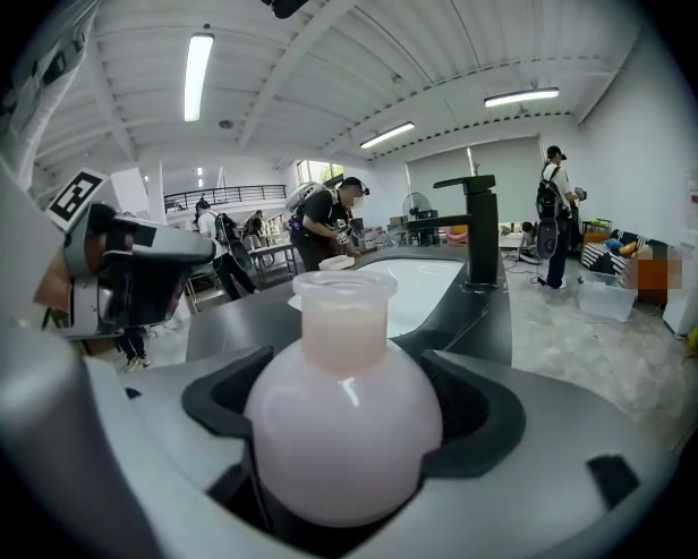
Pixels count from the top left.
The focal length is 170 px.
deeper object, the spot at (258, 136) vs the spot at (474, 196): spot at (258, 136)
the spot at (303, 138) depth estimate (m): 2.8
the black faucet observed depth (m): 0.2
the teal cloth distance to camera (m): not in view
